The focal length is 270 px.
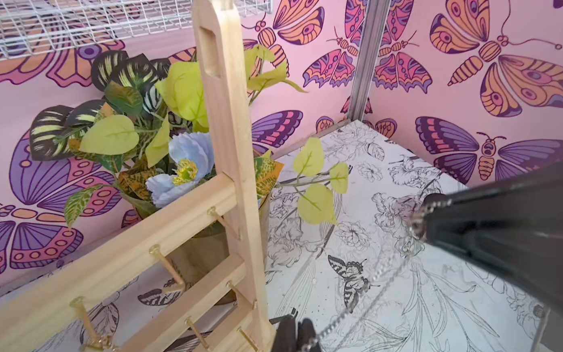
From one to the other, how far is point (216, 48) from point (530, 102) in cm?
58.8

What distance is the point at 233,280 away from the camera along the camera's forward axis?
0.239 m

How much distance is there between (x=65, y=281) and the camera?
13.9cm

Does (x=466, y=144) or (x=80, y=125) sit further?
(x=466, y=144)

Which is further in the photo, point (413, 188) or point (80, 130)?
point (413, 188)

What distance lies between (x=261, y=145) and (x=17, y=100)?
1.307 feet

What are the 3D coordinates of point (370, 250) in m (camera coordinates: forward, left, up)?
(0.465, -0.156, -0.122)

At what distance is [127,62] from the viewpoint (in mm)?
333

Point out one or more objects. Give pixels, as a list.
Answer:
- necklace [342, 317]
- fine gold chain [106, 343]

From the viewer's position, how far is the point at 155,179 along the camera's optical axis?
0.780ft

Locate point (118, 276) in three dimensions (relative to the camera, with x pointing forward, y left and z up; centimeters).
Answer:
(15.2, 8.8, -5.1)

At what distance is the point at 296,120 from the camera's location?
2.214 feet

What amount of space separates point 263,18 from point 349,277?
1.452 feet

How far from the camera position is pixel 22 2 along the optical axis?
0.305m

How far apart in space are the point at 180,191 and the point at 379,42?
63.8 cm

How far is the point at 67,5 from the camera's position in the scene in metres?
0.326

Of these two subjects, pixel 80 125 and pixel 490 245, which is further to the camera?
pixel 80 125

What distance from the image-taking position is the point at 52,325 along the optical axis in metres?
0.136
